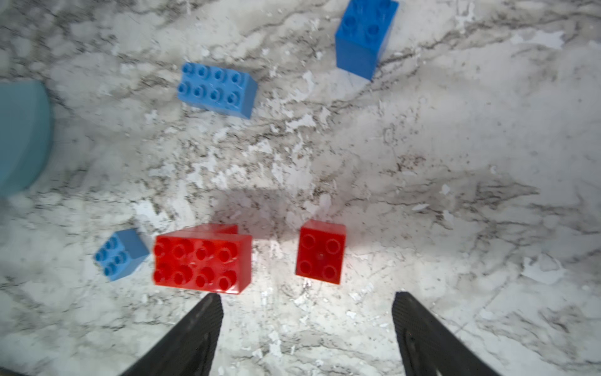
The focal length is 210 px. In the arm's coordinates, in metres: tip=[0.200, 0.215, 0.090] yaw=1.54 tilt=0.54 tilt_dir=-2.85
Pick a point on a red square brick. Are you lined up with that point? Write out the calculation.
Red square brick: at (320, 251)
Going straight down, the gripper lands at: (316, 272)
Error right in the picture ≈ 0.004 m
Error up in the picture ≈ 0.013 m
Picture right, in the arm's axes = (cos(yaw), sin(yaw)) = (cos(1.54), sin(1.54)) = (0.031, 1.000)
Picture up, in the arm's axes = (-sin(yaw), cos(yaw)) = (-1.000, 0.031)
Move = error right × picture right + error up × picture up = 0.004 × (0.031, 1.000) + 0.013 × (-1.000, 0.031) = (-0.013, 0.004) m
Target = tip + move = (0.200, 0.215) + (-0.013, 0.004) = (0.187, 0.219) m
Length of the move = √((-0.013)² + 0.004²) = 0.014 m
Lined up (within 0.02 m)? 0.014 < 0.02, so yes
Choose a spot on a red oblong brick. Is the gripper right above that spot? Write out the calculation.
Red oblong brick: at (201, 262)
Going straight down, the gripper lands at: (316, 272)
Error right in the picture ≈ -0.071 m
Error up in the picture ≈ 0.007 m
Picture right, in the arm's axes = (cos(yaw), sin(yaw)) = (cos(1.54), sin(1.54)) = (0.031, 1.000)
Picture up, in the arm's axes = (-sin(yaw), cos(yaw)) = (-1.000, 0.031)
Move = error right × picture right + error up × picture up = -0.071 × (0.031, 1.000) + 0.007 × (-1.000, 0.031) = (-0.009, -0.071) m
Target = tip + move = (0.200, 0.215) + (-0.009, -0.071) = (0.191, 0.144) m
Length of the move = √((-0.009)² + (-0.071)²) = 0.072 m
Lined up (within 0.02 m)? 0.072 ≥ 0.02, so no
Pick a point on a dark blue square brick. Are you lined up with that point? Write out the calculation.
Dark blue square brick: at (366, 35)
Going straight down, the gripper lands at: (316, 272)
Error right in the picture ≈ 0.033 m
Error up in the picture ≈ 0.144 m
Picture right, in the arm's axes = (cos(yaw), sin(yaw)) = (cos(1.54), sin(1.54)) = (0.031, 1.000)
Picture up, in the arm's axes = (-sin(yaw), cos(yaw)) = (-1.000, 0.031)
Move = error right × picture right + error up × picture up = 0.033 × (0.031, 1.000) + 0.144 × (-1.000, 0.031) = (-0.143, 0.037) m
Target = tip + move = (0.200, 0.215) + (-0.143, 0.037) = (0.057, 0.252) m
Length of the move = √((-0.143)² + 0.037²) = 0.148 m
Lined up (within 0.02 m)? 0.148 ≥ 0.02, so no
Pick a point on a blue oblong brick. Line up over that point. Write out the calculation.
Blue oblong brick: at (216, 89)
Going straight down, the gripper lands at: (316, 272)
Error right in the picture ≈ -0.085 m
Error up in the picture ≈ 0.129 m
Picture right, in the arm's axes = (cos(yaw), sin(yaw)) = (cos(1.54), sin(1.54)) = (0.031, 1.000)
Picture up, in the arm's axes = (-sin(yaw), cos(yaw)) = (-1.000, 0.031)
Move = error right × picture right + error up × picture up = -0.085 × (0.031, 1.000) + 0.129 × (-1.000, 0.031) = (-0.132, -0.081) m
Target = tip + move = (0.200, 0.215) + (-0.132, -0.081) = (0.068, 0.134) m
Length of the move = √((-0.132)² + (-0.081)²) = 0.155 m
Lined up already (within 0.02 m)? 0.155 ≥ 0.02, so no
